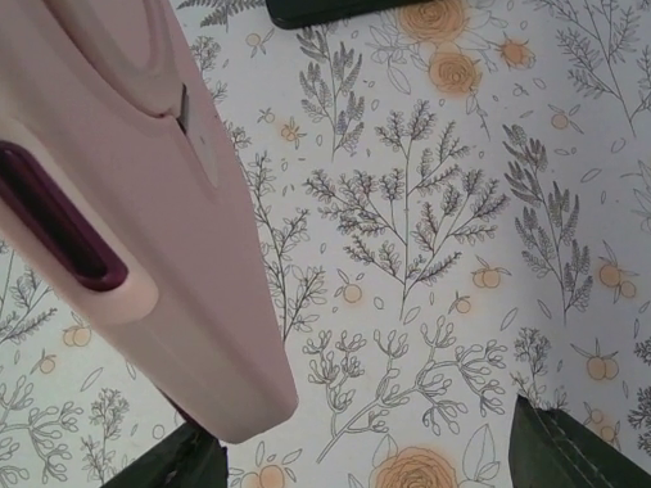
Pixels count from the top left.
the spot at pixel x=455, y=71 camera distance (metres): 0.31
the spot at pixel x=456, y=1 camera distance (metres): 0.32
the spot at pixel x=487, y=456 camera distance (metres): 0.25
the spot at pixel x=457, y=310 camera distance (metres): 0.27
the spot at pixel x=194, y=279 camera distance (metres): 0.07
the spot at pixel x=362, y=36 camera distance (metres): 0.32
